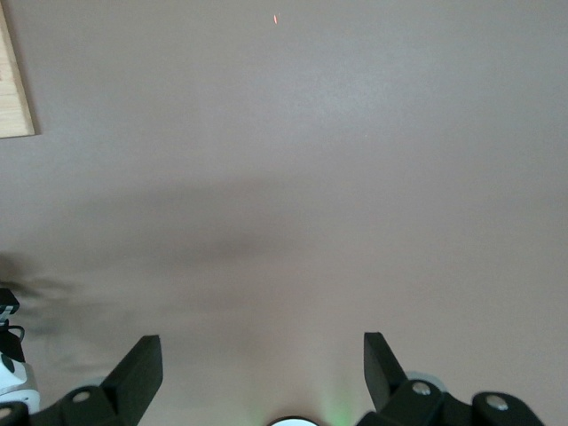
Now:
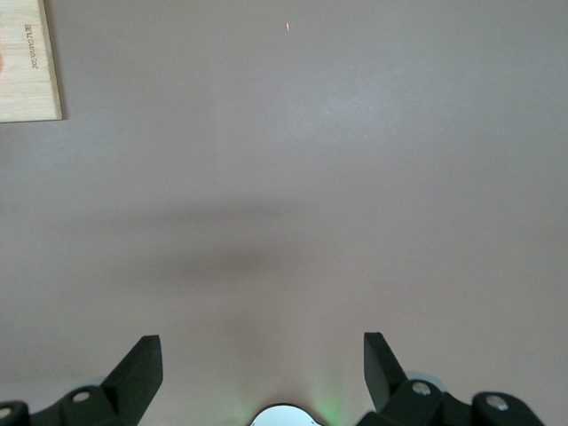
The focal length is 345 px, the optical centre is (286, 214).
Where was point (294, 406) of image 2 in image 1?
[303, 419]
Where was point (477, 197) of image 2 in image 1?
[488, 195]
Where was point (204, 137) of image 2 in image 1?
[191, 145]
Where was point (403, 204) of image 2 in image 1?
[409, 206]
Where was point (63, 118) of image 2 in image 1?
[36, 133]
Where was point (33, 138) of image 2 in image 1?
[5, 156]
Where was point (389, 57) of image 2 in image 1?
[388, 48]
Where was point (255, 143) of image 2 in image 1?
[246, 149]
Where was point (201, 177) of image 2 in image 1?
[190, 189]
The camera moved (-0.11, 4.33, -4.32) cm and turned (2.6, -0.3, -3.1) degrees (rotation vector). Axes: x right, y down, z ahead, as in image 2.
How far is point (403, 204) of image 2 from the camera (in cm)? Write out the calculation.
In image 1: (409, 206)
Lens distortion: small
Without the rotation = (409, 206) rotated by (-2.6, 0.3, 3.1) degrees = (411, 228)
Disparity in y = 228 - 204 = 24 px
Pixels from centre = 228 - 214 = 14 px
Depth = (focal length * move down - pixels from centre * move ahead) / disparity = (345 * 4.33 - 14 * (-4.32)) / 24 = (1493.85 - (-60.48)) / 24 = 1554.33 / 24 = 64.8 cm
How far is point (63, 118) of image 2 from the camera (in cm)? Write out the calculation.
In image 1: (36, 133)
Lens distortion: small
Without the rotation = (36, 133) rotated by (-2.6, 0.3, 3.1) degrees = (46, 137)
Disparity in y = 137 - 118 = 19 px
Pixels from centre = 137 - 214 = -77 px
Depth = (focal length * move down - pixels from centre * move ahead) / disparity = (345 * 4.33 - (-77) * (-4.32)) / 19 = (1493.85 - 332.64) / 19 = 1161.21 / 19 = 61.1 cm
